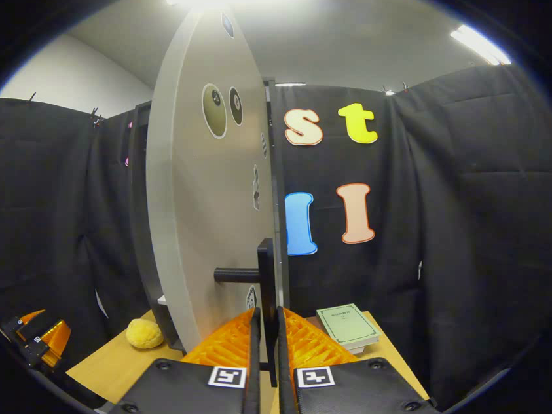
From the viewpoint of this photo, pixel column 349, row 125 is 20.0 centimeters away.
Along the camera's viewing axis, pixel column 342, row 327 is 12.1 centimeters out.
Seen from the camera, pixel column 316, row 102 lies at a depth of 20.1 centimeters.
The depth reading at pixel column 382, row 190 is 19.5 centimeters.
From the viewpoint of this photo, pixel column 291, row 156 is 19.9 centimeters away.
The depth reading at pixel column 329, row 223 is 19.8 centimeters.
